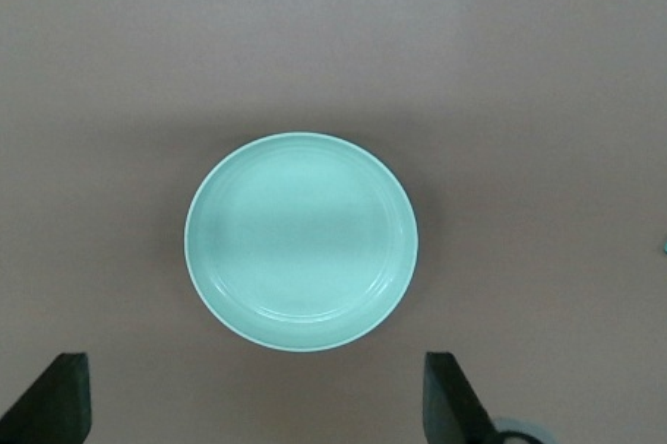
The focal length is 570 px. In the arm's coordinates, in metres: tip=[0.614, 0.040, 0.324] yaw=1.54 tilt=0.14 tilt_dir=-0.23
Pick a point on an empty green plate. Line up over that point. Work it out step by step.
Empty green plate: at (300, 241)
Spot straight below the gripper: (292, 139)
Gap right in the picture ≈ 0.006 m
Gap up in the picture ≈ -0.095 m
Picture right, in the arm's axes = (cos(yaw), sin(yaw)) = (cos(1.54), sin(1.54)) = (0.031, 1.000)
Picture up, in the arm's axes = (-sin(yaw), cos(yaw)) = (-1.000, 0.031)
Move = gap right × picture right + gap up × picture up = 0.006 × (0.031, 1.000) + (-0.095) × (-1.000, 0.031) = (0.095, 0.003) m
Goal = tip + move = (0.614, 0.040) + (0.095, 0.003) = (0.709, 0.043) m
Length of the move = √(0.095² + 0.003²) = 0.095 m
Already lined up (within 0.02 m)? 0.095 ≥ 0.02, so no
